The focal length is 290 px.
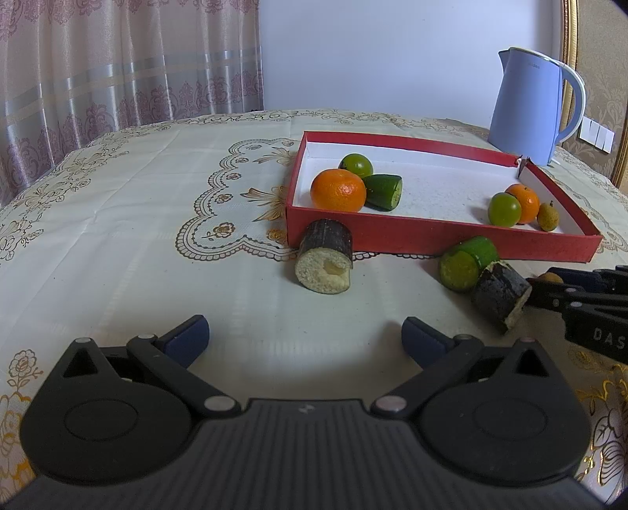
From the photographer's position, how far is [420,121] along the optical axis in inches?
22.09

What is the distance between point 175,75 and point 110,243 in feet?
2.658

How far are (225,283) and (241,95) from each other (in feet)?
3.913

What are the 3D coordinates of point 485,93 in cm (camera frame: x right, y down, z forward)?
(67.0, -58.5, 83.9)

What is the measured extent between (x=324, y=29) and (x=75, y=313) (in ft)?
3.918

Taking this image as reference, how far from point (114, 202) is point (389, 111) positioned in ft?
3.432

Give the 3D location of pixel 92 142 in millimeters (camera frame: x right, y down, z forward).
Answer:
(-481, -238, 496)

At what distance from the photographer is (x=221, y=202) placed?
0.846ft

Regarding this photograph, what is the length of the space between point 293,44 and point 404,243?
3.794 ft

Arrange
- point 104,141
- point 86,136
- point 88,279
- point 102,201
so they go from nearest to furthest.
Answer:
1. point 88,279
2. point 102,201
3. point 104,141
4. point 86,136

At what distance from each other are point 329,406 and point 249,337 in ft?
0.307

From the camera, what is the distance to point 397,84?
0.951 m

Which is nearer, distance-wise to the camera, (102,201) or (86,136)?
(102,201)

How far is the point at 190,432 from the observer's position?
4.9 centimetres

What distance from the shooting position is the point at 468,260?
0.159 metres

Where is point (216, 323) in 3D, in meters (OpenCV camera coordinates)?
(-0.050, 0.041, 0.152)

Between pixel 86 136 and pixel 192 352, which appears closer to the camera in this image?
pixel 192 352

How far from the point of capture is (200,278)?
0.591 feet

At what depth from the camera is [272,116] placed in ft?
1.710

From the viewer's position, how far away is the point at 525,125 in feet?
1.306

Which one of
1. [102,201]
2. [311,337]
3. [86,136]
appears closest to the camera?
[311,337]

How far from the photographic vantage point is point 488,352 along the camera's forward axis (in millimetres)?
79

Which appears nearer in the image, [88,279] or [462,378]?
[462,378]
